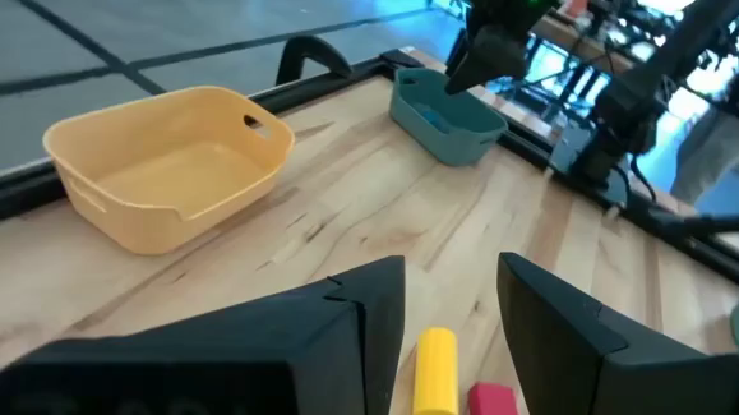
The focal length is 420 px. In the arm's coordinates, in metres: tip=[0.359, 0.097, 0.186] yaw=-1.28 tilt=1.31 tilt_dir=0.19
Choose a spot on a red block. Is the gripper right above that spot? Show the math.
Red block: at (492, 405)
Going straight down, the gripper lands: below the image
Gap right in the image ~ 0.115 m
Gap up in the image ~ 0.070 m
Image right, in the arm's axes = (cos(yaw), sin(yaw)) = (cos(-1.28), sin(-1.28)) = (0.287, -0.958)
Image up, in the arm's axes = (-sin(yaw), cos(yaw)) = (0.958, 0.287)
Move = gap right * image right + gap up * image up = 0.115 * (0.287, -0.958) + 0.070 * (0.958, 0.287) = (0.100, -0.090) m
Target = tip + move = (0.359, 0.097) + (0.100, -0.090) = (0.459, 0.007) m
Distance to move = sqrt(0.100**2 + (-0.090)**2) = 0.135 m
Lined up (within 0.02 m)? 0.135 >= 0.02, so no
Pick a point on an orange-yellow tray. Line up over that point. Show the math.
Orange-yellow tray: at (165, 171)
Going straight down, the gripper lands: below the image
Gap right in the image ~ -0.167 m
Gap up in the image ~ 0.217 m
Image right, in the arm's axes = (cos(yaw), sin(yaw)) = (cos(-1.28), sin(-1.28)) = (0.287, -0.958)
Image up, in the arm's axes = (-sin(yaw), cos(yaw)) = (0.958, 0.287)
Move = gap right * image right + gap up * image up = -0.167 * (0.287, -0.958) + 0.217 * (0.958, 0.287) = (0.160, 0.222) m
Target = tip + move = (0.359, 0.097) + (0.160, 0.222) = (0.519, 0.319) m
Distance to move = sqrt(0.160**2 + 0.222**2) = 0.274 m
Lined up before moving (within 0.02 m)? 0.274 >= 0.02, so no
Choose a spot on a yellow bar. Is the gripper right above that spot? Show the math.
Yellow bar: at (437, 373)
Going straight down, the gripper lands: below the image
Gap right in the image ~ 0.069 m
Gap up in the image ~ 0.078 m
Image right, in the arm's axes = (cos(yaw), sin(yaw)) = (cos(-1.28), sin(-1.28)) = (0.287, -0.958)
Image up, in the arm's axes = (-sin(yaw), cos(yaw)) = (0.958, 0.287)
Move = gap right * image right + gap up * image up = 0.069 * (0.287, -0.958) + 0.078 * (0.958, 0.287) = (0.095, -0.044) m
Target = tip + move = (0.359, 0.097) + (0.095, -0.044) = (0.454, 0.053) m
Distance to move = sqrt(0.095**2 + (-0.044)**2) = 0.105 m
Lined up (within 0.02 m)? 0.105 >= 0.02, so no
